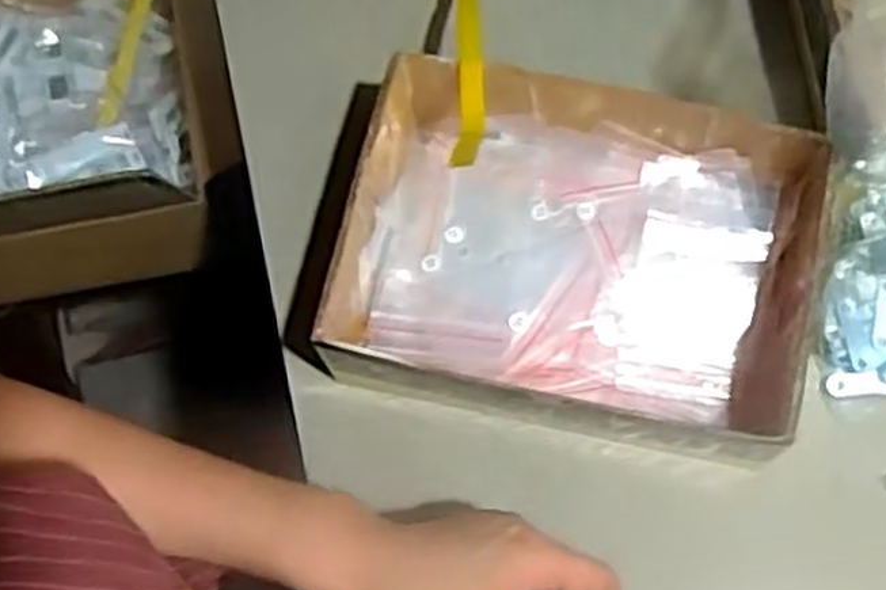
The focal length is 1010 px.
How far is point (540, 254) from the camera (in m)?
0.528
